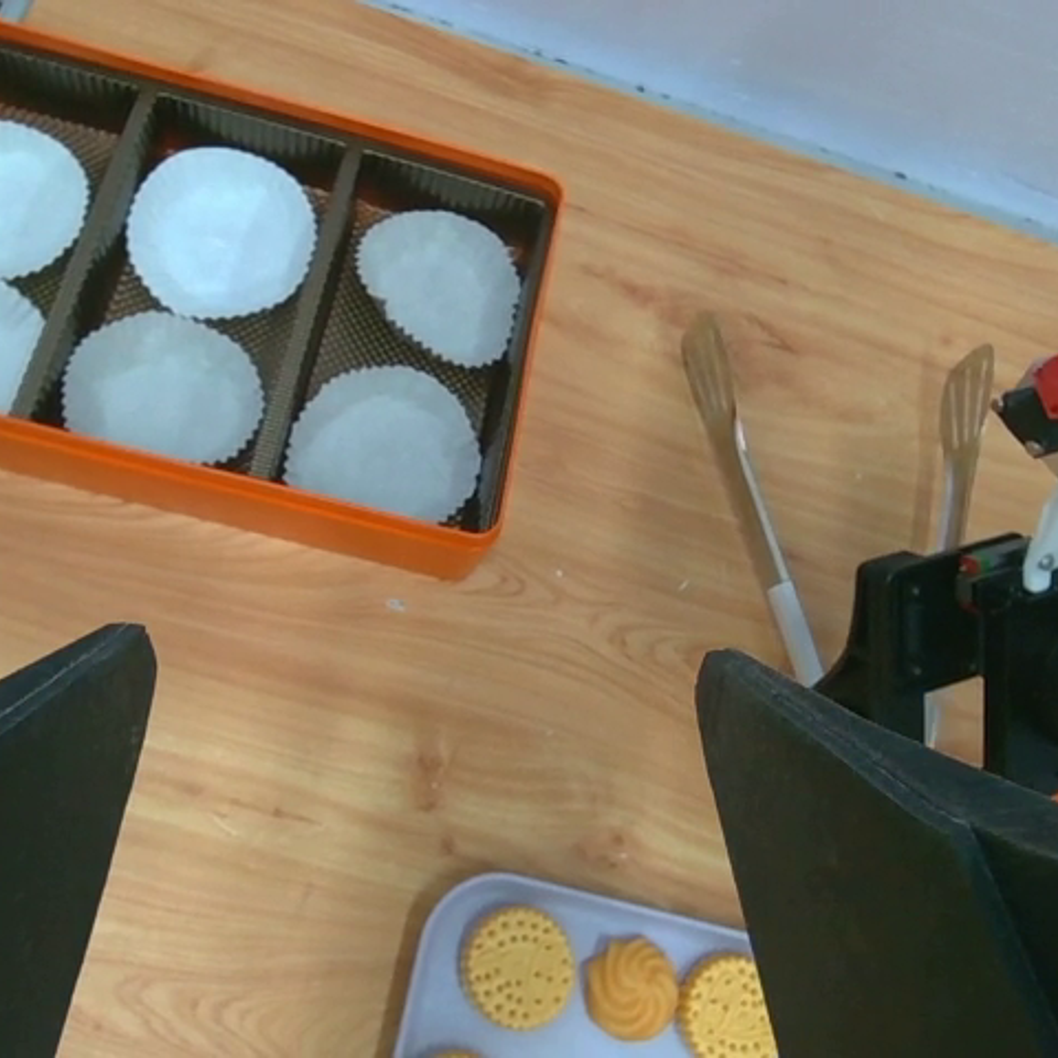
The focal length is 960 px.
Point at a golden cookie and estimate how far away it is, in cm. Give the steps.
Location: (514, 959)
Edge pixels: (461, 967), (574, 967)
Size in pixels = 574 - 461 = 113 px
Real size ≈ 4.8 cm
Depth = focal length × real size / size in pixels = 960 × 4.8 / 113 = 40.8 cm
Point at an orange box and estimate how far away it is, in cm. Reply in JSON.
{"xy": [124, 109], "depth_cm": 47.6}
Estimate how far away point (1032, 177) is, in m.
0.580
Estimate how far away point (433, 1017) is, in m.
0.392
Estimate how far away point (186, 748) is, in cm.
41.4
